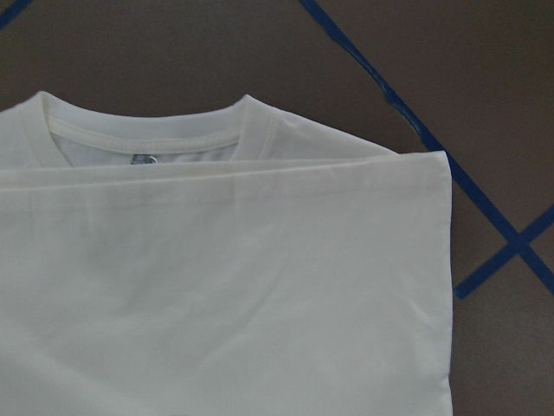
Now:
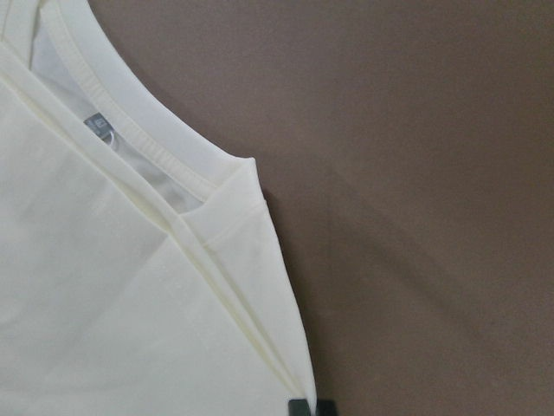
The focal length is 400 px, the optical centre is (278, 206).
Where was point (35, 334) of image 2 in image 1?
out of view
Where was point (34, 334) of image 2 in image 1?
out of view
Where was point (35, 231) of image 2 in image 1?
out of view
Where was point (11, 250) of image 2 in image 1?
out of view
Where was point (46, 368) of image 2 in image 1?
out of view
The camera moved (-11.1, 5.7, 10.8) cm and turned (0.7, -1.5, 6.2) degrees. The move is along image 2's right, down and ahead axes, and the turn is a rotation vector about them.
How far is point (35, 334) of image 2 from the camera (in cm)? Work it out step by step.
In image 1: out of view, so can't triangulate
Estimated depth ≈ 22.1 cm
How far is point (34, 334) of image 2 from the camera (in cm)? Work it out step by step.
In image 1: out of view, so can't triangulate
Estimated depth ≈ 22.1 cm
